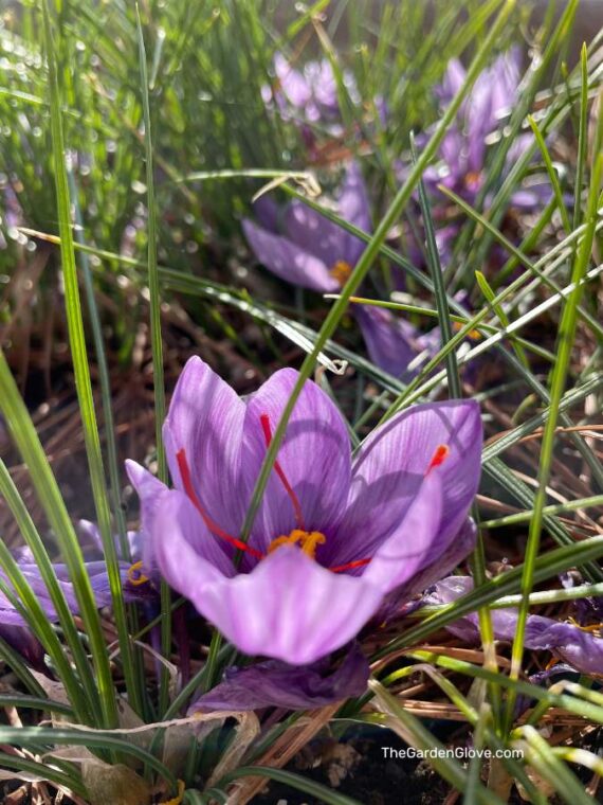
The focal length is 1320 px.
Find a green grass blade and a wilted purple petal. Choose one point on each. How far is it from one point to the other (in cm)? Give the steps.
Green grass blade: pixel (553, 417), depth: about 20.8 cm
Wilted purple petal: pixel (286, 684), depth: about 21.5 cm
Offset in the image plane: about 6.1 cm
Depth offset = 21.5 - 20.8 = 0.7 cm
Distance = sqrt(offset in the image plane^2 + depth offset^2) = sqrt(6.1^2 + 0.7^2) = 6.1 cm
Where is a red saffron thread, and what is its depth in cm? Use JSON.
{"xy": [281, 473], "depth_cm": 23.4}
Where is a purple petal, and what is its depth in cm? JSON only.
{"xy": [263, 594], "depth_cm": 19.1}
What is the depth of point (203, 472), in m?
0.231
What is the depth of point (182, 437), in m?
0.225
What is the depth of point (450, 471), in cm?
21.9
